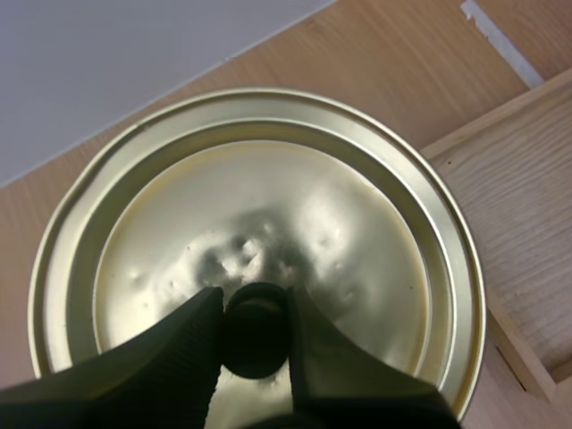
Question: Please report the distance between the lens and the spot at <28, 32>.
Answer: The spot at <28, 32> sits about 28.0 centimeters away.

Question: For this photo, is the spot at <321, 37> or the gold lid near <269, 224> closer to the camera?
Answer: The gold lid near <269, 224> is nearer.

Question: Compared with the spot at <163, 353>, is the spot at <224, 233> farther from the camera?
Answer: yes

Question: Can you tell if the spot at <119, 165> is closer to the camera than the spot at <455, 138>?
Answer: yes

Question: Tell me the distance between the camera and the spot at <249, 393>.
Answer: Maybe 13.6 centimeters.

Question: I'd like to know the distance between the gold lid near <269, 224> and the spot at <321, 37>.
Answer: Approximately 19.7 centimeters.

